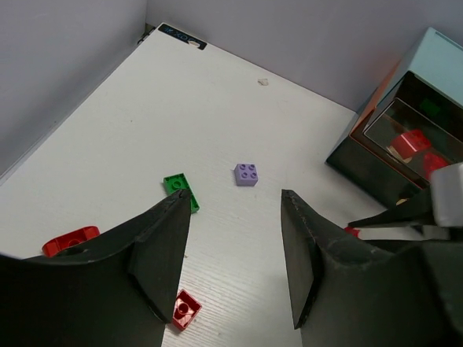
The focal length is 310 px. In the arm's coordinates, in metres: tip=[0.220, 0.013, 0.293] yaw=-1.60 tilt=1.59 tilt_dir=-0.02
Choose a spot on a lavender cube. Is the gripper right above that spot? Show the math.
Lavender cube: at (247, 177)
Spot straight below the gripper: (152, 324)
Offset right in the picture ≈ 0.105 m
Offset up in the picture ≈ 0.221 m
Picture right, in the arm's axes = (cos(yaw), sin(yaw)) = (cos(-1.60), sin(-1.60)) = (-0.029, -1.000)
Picture up, in the arm's axes = (-sin(yaw), cos(yaw)) = (1.000, -0.029)
Move = offset right * picture right + offset up * picture up = 0.105 * (-0.029, -1.000) + 0.221 * (1.000, -0.029) = (0.218, -0.111) m
Goal = tip + move = (0.220, 0.013) + (0.218, -0.111) = (0.438, -0.098) m
Length of the move = sqrt(0.218^2 + (-0.111)^2) = 0.245 m
Lined up (within 0.02 m)? 0.245 >= 0.02, so no
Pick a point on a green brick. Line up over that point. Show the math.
Green brick: at (175, 182)
Spot straight below the gripper: (152, 324)
Offset right in the picture ≈ -0.006 m, ignoring height (the point only appears right of the landing spot because of the viewpoint)
Offset up in the picture ≈ 0.191 m
Picture right, in the arm's axes = (cos(yaw), sin(yaw)) = (cos(-1.60), sin(-1.60)) = (-0.029, -1.000)
Picture up, in the arm's axes = (-sin(yaw), cos(yaw)) = (1.000, -0.029)
Move = offset right * picture right + offset up * picture up = -0.006 * (-0.029, -1.000) + 0.191 * (1.000, -0.029) = (0.191, 0.000) m
Goal = tip + move = (0.220, 0.013) + (0.191, 0.000) = (0.411, 0.013) m
Length of the move = sqrt(0.191^2 + 0.000^2) = 0.191 m
Lined up to begin with (within 0.02 m)? 0.191 >= 0.02, so no
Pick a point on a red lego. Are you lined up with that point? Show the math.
Red lego: at (75, 237)
Spot straight below the gripper: (152, 324)
Offset right in the picture ≈ -0.109 m
Offset up in the picture ≈ 0.082 m
Picture right, in the arm's axes = (cos(yaw), sin(yaw)) = (cos(-1.60), sin(-1.60)) = (-0.029, -1.000)
Picture up, in the arm's axes = (-sin(yaw), cos(yaw)) = (1.000, -0.029)
Move = offset right * picture right + offset up * picture up = -0.109 * (-0.029, -1.000) + 0.082 * (1.000, -0.029) = (0.085, 0.107) m
Goal = tip + move = (0.220, 0.013) + (0.085, 0.107) = (0.305, 0.120) m
Length of the move = sqrt(0.085^2 + 0.107^2) = 0.137 m
Lined up (within 0.02 m)? 0.137 >= 0.02, so no
